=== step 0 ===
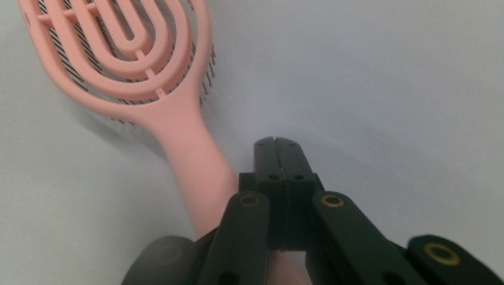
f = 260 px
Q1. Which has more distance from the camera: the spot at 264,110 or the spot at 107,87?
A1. The spot at 264,110

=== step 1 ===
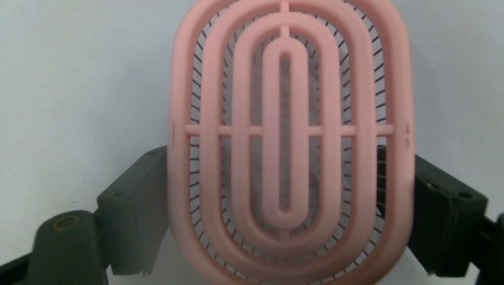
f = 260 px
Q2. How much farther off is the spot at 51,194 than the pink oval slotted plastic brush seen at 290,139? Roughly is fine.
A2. 5 cm

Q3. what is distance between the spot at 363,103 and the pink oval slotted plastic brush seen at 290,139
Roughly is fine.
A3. 2 cm

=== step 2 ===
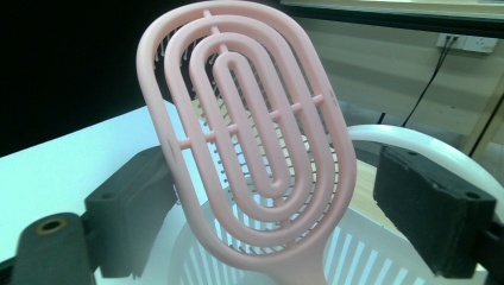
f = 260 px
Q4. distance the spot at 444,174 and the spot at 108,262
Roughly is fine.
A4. 9 cm

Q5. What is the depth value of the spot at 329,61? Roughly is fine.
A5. 138 cm

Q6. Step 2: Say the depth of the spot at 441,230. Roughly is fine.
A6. 7 cm

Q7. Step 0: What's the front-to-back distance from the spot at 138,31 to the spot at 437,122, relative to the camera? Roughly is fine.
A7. 4 cm

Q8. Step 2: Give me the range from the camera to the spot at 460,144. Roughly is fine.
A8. 113 cm

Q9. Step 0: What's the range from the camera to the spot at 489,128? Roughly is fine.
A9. 13 cm

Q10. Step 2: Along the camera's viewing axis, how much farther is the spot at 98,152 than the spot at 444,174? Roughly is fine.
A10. 27 cm

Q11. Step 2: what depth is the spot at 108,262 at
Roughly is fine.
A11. 7 cm

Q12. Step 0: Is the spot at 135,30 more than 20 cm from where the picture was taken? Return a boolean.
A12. False

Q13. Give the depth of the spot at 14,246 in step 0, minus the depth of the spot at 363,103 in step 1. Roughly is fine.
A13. 6 cm

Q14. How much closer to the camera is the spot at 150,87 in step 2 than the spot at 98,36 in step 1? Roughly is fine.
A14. 4 cm

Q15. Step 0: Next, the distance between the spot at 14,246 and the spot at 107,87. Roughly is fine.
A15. 10 cm

